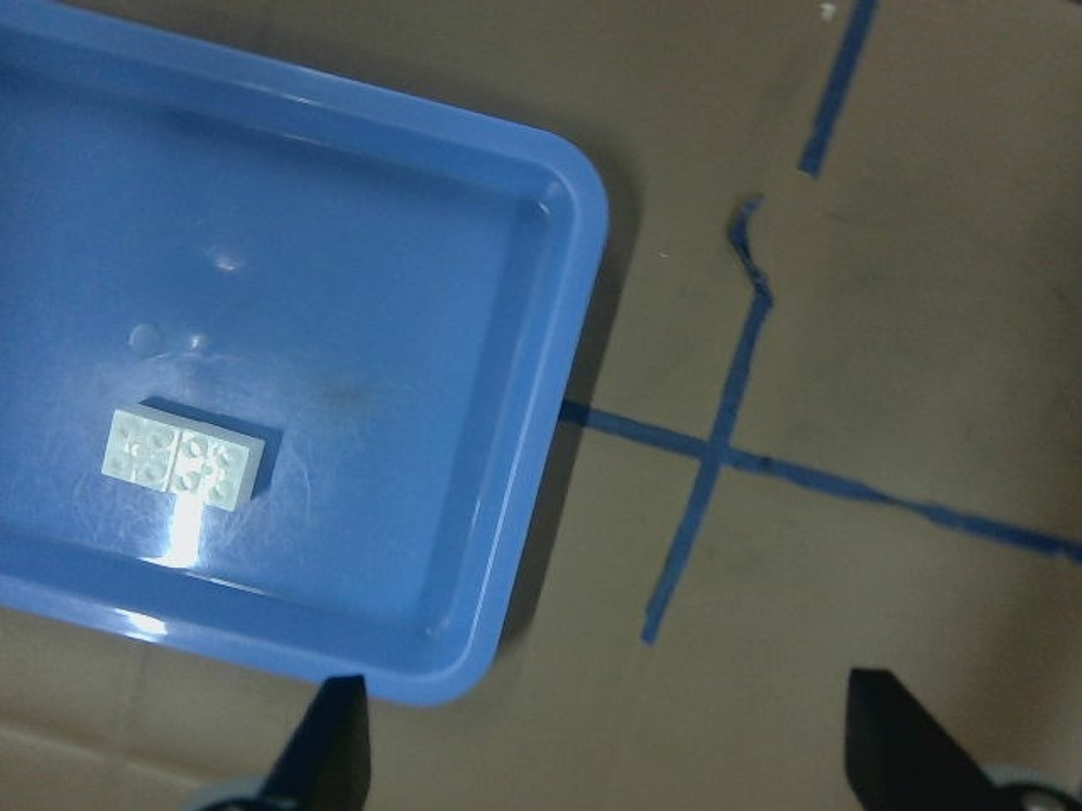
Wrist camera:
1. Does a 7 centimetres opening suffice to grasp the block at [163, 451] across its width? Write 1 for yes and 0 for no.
1
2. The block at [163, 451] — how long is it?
6.8 centimetres
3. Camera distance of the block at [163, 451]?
36.4 centimetres
